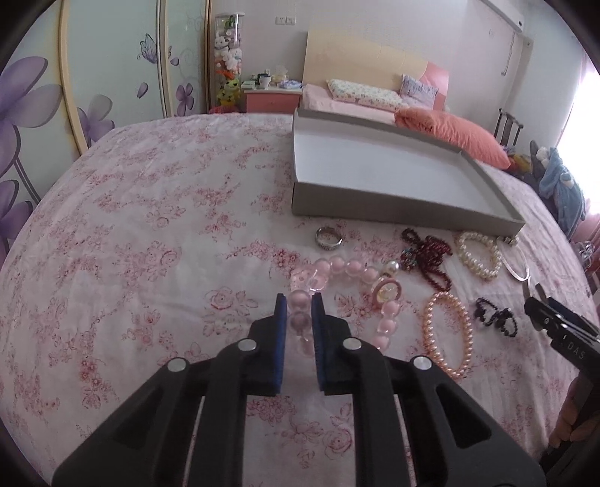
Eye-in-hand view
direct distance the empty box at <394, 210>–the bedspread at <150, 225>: 0.22 m
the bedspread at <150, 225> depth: 0.18 m
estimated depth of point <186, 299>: 0.14 m
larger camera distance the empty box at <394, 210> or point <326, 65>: point <326, 65>
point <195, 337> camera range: 0.12 m
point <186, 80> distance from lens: 1.23 m
